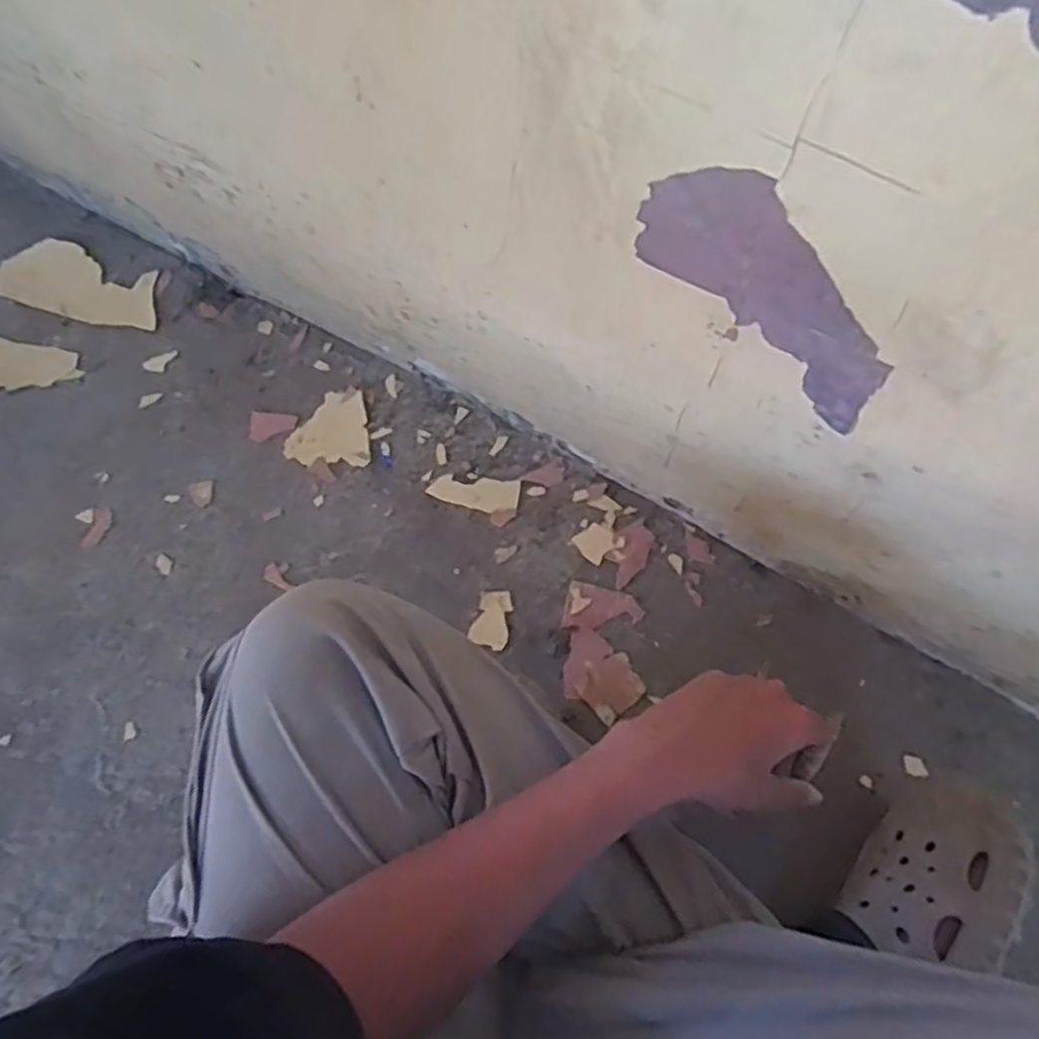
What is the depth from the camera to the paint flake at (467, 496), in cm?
73.9
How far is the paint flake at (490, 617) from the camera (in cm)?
70.3
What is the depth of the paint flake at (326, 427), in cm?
76.9
